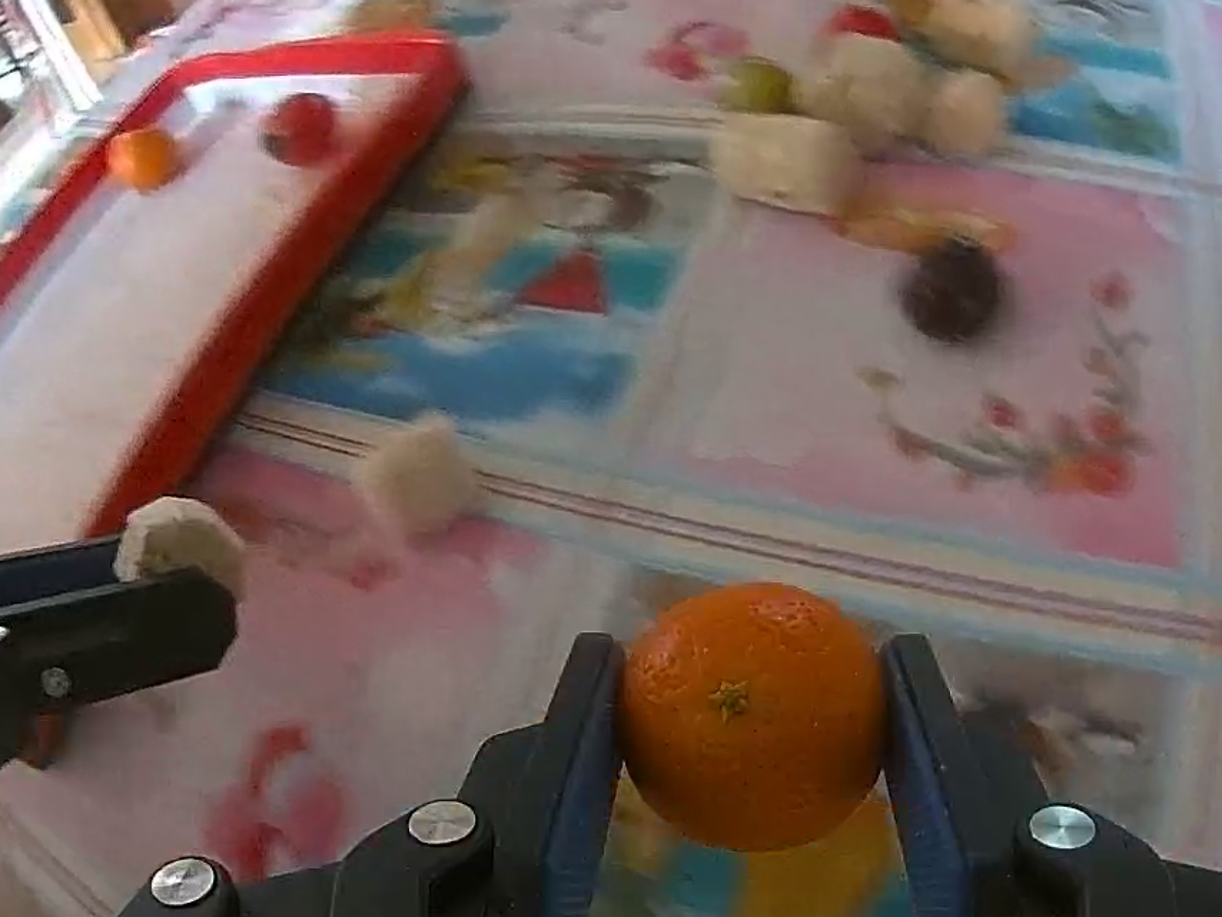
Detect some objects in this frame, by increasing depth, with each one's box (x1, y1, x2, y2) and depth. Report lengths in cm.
- beige food cube: [113, 496, 246, 599]; 13.2 cm
- beige food cube: [353, 412, 479, 541]; 19.6 cm
- beige food cube: [710, 114, 860, 216]; 23.7 cm
- beige food cube: [797, 33, 929, 156]; 24.6 cm
- beige food cube: [922, 69, 1010, 159]; 24.9 cm
- green fruit: [721, 57, 794, 113]; 26.5 cm
- red tomato: [824, 4, 901, 40]; 26.5 cm
- red tomato: [259, 92, 336, 166]; 29.2 cm

